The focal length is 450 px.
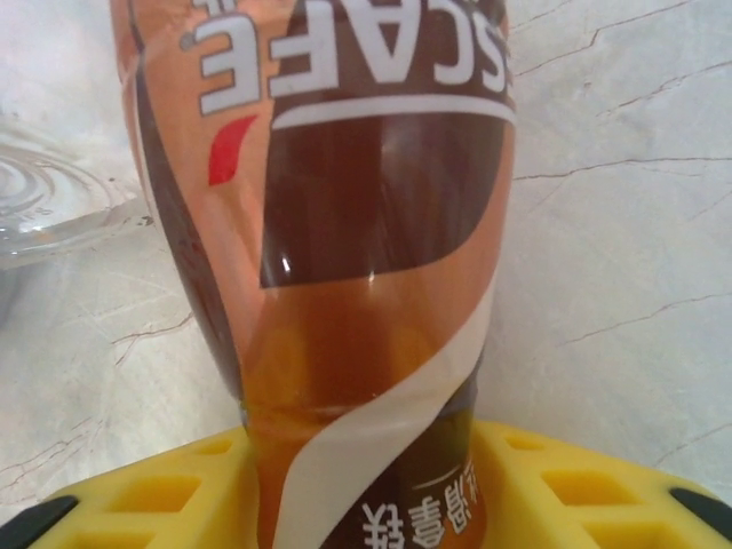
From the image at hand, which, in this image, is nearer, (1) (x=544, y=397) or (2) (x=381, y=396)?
(2) (x=381, y=396)

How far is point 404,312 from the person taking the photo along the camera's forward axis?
6.0 centimetres

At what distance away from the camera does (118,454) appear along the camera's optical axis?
104mm

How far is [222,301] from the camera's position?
0.204 ft

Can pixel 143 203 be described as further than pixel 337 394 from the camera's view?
Yes

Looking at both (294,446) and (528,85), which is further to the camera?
(528,85)

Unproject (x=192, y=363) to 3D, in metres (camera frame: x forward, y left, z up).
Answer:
(0.103, 0.039, -0.020)

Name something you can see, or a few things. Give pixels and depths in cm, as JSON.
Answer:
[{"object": "table", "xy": [641, 172], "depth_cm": 9.3}, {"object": "brown-and-orange-labelled plastic bottle", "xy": [366, 262], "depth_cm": 5.7}]

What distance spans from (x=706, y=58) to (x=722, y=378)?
0.065 m

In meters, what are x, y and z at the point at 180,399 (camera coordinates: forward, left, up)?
(0.103, 0.042, -0.029)

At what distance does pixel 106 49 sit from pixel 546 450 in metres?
0.135

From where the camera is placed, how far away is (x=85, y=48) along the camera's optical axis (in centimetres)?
11.4

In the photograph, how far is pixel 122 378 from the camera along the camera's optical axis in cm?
10.6

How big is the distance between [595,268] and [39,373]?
0.429 ft

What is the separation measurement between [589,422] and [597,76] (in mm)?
73

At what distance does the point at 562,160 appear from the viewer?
0.312ft

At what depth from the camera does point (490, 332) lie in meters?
0.095

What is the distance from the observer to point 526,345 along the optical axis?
0.306 feet
